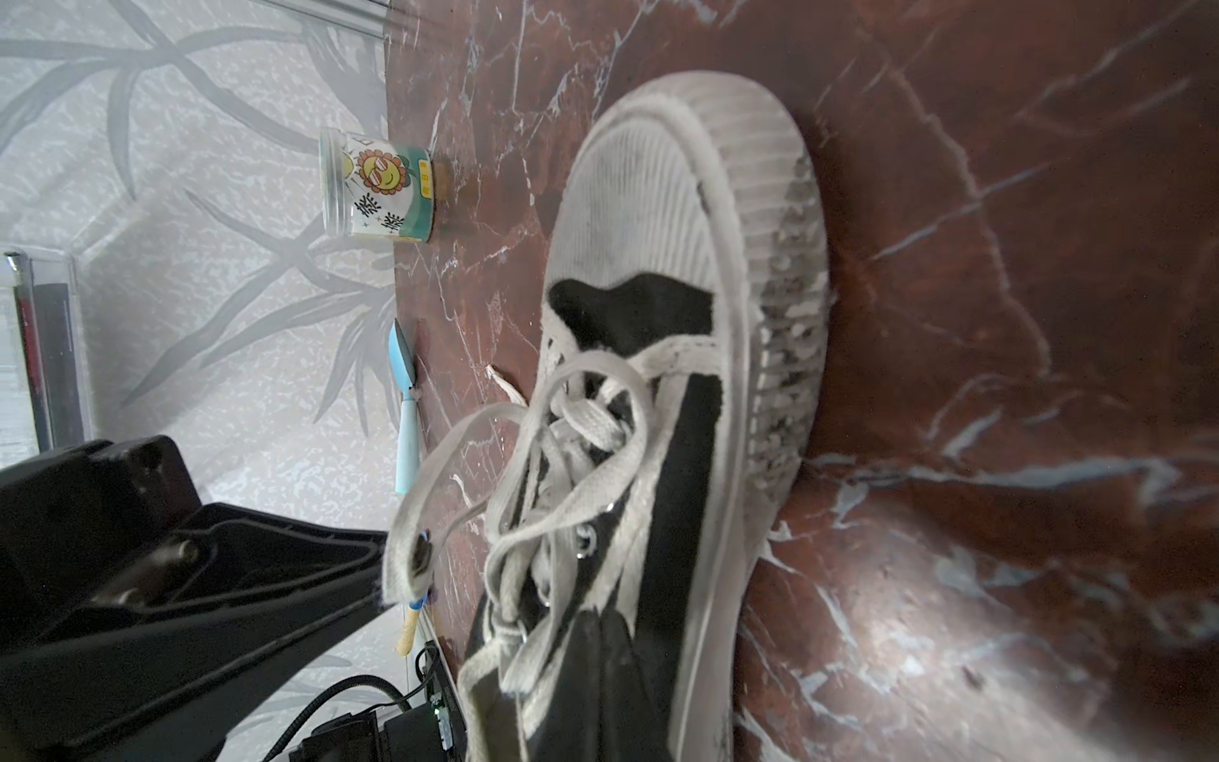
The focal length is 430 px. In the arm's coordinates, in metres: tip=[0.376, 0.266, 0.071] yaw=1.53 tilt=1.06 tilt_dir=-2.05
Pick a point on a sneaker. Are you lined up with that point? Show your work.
Sneaker: at (637, 498)
Where the gripper would land if lowered vertically: (726, 570)
Offset right in the picture ≈ 0.001 m
Offset up in the picture ≈ 0.025 m
Picture right, in the arm's axes = (cos(yaw), sin(yaw)) = (cos(1.53), sin(1.53)) = (0.041, 0.999)
Picture up, in the arm's axes = (-sin(yaw), cos(yaw)) = (-0.999, 0.041)
Move = offset right × picture right + offset up × picture up = 0.001 × (0.041, 0.999) + 0.025 × (-0.999, 0.041) = (-0.025, 0.002) m
Goal = tip + move = (0.376, 0.266) + (-0.025, 0.002) = (0.351, 0.268) m
Distance to move = √((-0.025)² + 0.002²) = 0.025 m
Lined up (within 0.02 m)? 0.025 ≥ 0.02, so no
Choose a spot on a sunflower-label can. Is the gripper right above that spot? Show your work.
Sunflower-label can: at (378, 197)
Where the gripper would land if lowered vertically: (726, 570)
Offset right in the picture ≈ -0.349 m
Offset up in the picture ≈ 0.178 m
Picture right, in the arm's axes = (cos(yaw), sin(yaw)) = (cos(1.53), sin(1.53)) = (0.041, 0.999)
Picture up, in the arm's axes = (-sin(yaw), cos(yaw)) = (-0.999, 0.041)
Move = offset right × picture right + offset up × picture up = -0.349 × (0.041, 0.999) + 0.178 × (-0.999, 0.041) = (-0.192, -0.341) m
Goal = tip + move = (0.376, 0.266) + (-0.192, -0.341) = (0.184, -0.075) m
Distance to move = √((-0.192)² + (-0.341)²) = 0.391 m
Lined up (within 0.02 m)? 0.391 ≥ 0.02, so no
